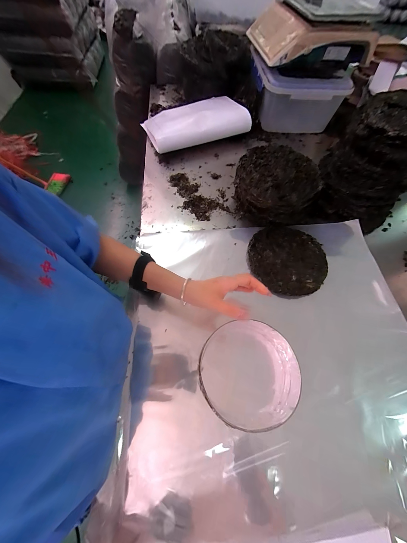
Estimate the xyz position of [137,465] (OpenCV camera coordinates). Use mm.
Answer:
(-110, 324, 331)

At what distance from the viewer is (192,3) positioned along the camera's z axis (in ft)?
3.233

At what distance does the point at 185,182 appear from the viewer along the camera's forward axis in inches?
24.49

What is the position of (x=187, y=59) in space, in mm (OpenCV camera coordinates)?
(-59, -777, 728)

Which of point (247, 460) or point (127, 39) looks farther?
point (127, 39)

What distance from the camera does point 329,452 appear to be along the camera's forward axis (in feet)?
1.156

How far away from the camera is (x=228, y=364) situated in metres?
0.427

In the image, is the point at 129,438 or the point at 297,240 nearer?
the point at 129,438

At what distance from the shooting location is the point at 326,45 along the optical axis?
1.865ft

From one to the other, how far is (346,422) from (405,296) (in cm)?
33.5

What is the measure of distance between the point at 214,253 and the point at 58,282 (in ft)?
1.130

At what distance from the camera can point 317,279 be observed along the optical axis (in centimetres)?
47.5

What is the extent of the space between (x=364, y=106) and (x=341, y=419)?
26.85 inches

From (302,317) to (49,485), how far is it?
1.566ft

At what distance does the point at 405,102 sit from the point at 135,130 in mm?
1179

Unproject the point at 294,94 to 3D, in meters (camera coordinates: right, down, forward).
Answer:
(0.294, -0.574, 0.642)

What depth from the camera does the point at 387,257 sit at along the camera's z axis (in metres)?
0.531

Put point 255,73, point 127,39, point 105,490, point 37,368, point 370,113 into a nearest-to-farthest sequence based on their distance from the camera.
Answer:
point 37,368 → point 105,490 → point 370,113 → point 255,73 → point 127,39

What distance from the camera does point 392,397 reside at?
38.4 centimetres

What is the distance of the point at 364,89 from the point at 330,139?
284 mm

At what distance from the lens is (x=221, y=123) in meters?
0.696

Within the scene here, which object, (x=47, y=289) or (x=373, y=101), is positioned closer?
(x=47, y=289)

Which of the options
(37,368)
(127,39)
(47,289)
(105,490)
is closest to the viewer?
(37,368)
